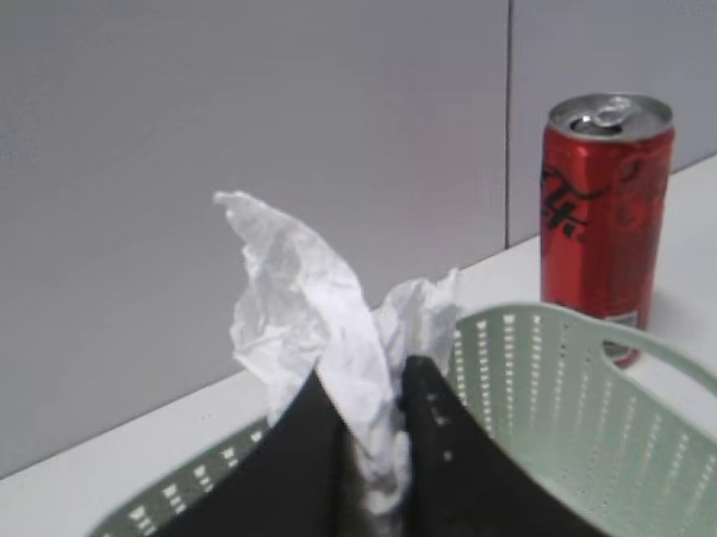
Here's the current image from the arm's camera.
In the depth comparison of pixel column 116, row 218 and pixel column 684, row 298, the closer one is pixel column 116, row 218.
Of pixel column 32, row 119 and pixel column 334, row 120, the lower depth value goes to pixel column 32, row 119.
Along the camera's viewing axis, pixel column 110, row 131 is 34.0 cm out.
